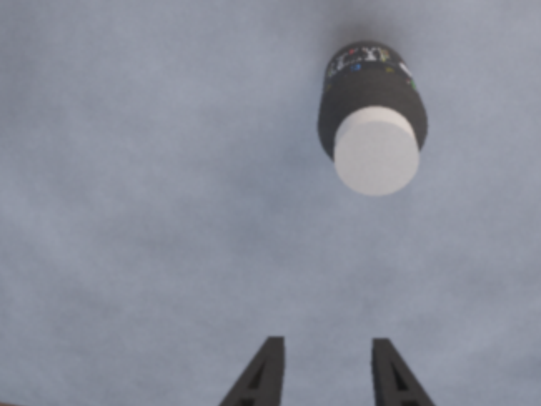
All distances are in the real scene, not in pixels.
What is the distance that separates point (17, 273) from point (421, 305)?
0.333 m

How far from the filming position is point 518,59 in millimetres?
213

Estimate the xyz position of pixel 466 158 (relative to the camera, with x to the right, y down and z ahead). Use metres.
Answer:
(0.113, -0.028, 0.250)

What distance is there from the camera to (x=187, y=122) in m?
0.263

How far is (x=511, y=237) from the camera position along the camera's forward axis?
0.273 meters

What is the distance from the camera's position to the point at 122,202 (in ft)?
0.986

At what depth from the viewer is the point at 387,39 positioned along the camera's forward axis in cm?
22.1

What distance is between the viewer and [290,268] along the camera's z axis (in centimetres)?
31.2

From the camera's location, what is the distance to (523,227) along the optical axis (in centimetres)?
26.7

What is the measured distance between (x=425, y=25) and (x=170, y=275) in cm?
23.8

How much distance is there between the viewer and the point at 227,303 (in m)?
0.339

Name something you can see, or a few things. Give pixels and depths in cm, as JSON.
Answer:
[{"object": "bottle", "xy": [372, 118], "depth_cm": 15.3}]

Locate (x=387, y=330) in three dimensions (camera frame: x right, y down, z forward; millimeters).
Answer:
(88, 97, 334)
